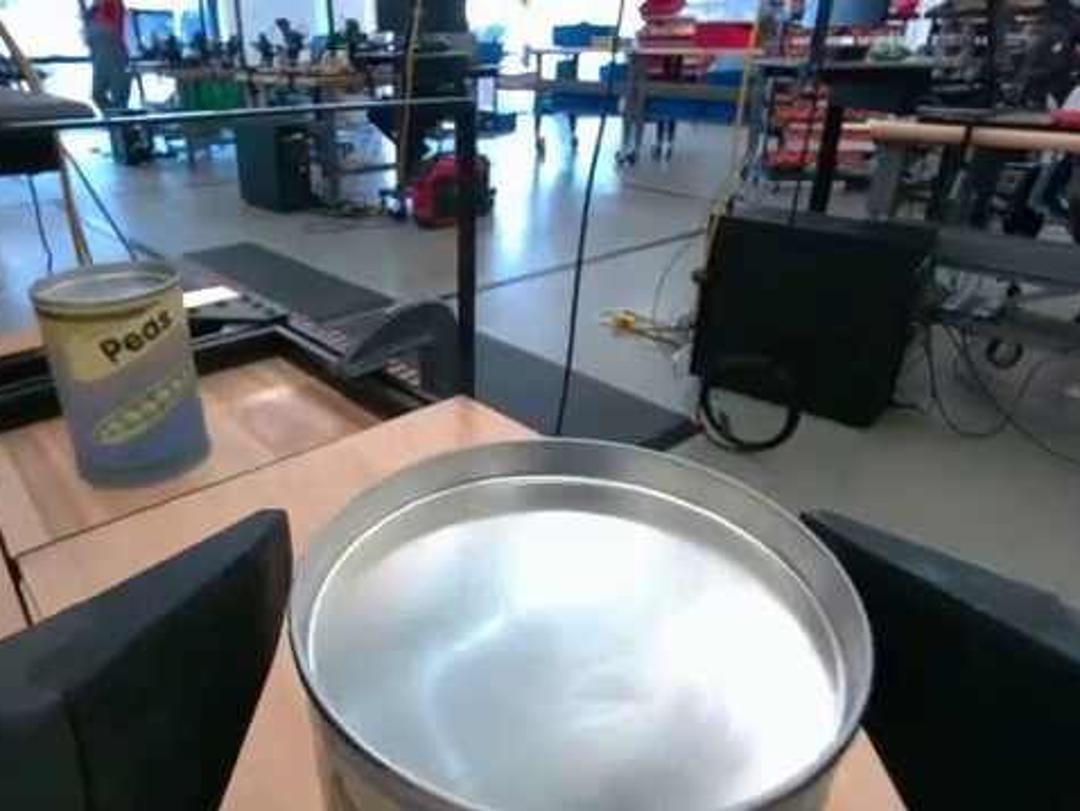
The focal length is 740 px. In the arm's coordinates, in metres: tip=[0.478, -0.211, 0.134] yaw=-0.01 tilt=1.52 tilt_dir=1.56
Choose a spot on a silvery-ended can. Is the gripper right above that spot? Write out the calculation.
Silvery-ended can: pixel (107, 306)
Spot straight below the gripper: (554, 535)
Gap right in the picture ~ -0.182 m
Gap up in the picture ~ 0.231 m
Picture right, in the arm's axes = (cos(yaw), sin(yaw)) = (cos(-0.01), sin(-0.01)) = (1.000, -0.010)
Picture up, in the arm's axes = (-sin(yaw), cos(yaw)) = (0.010, 1.000)
Move = gap right * picture right + gap up * picture up = -0.182 * (1.000, -0.010) + 0.231 * (0.010, 1.000) = (-0.180, 0.233) m
Goal = tip + move = (0.478, -0.211) + (-0.180, 0.233) = (0.298, 0.022) m
Length of the move = sqrt((-0.180)**2 + 0.233**2) = 0.294 m
Lined up (within 0.02 m)? 0.294 >= 0.02, so no
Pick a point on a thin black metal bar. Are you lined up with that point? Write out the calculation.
Thin black metal bar: pixel (468, 202)
Spot straight below the gripper: (554, 535)
Gap right in the picture ~ -0.017 m
Gap up in the picture ~ 0.245 m
Picture right, in the arm's axes = (cos(yaw), sin(yaw)) = (cos(-0.01), sin(-0.01)) = (1.000, -0.010)
Picture up, in the arm's axes = (-sin(yaw), cos(yaw)) = (0.010, 1.000)
Move = gap right * picture right + gap up * picture up = -0.017 * (1.000, -0.010) + 0.245 * (0.010, 1.000) = (-0.015, 0.245) m
Goal = tip + move = (0.478, -0.211) + (-0.015, 0.245) = (0.463, 0.034) m
Length of the move = sqrt((-0.015)**2 + 0.245**2) = 0.245 m
Lined up (within 0.02 m)? 0.245 >= 0.02, so no
